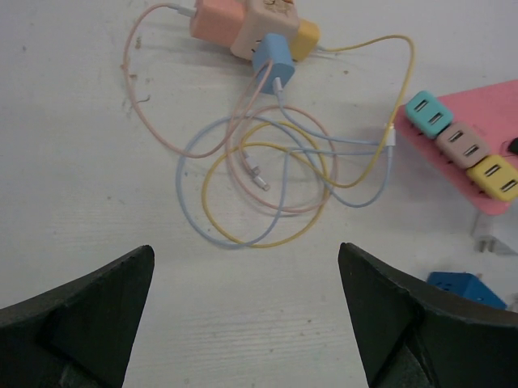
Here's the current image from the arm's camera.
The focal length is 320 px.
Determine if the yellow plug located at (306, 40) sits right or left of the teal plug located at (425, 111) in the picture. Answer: left
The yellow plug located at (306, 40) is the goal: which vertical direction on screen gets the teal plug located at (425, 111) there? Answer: up
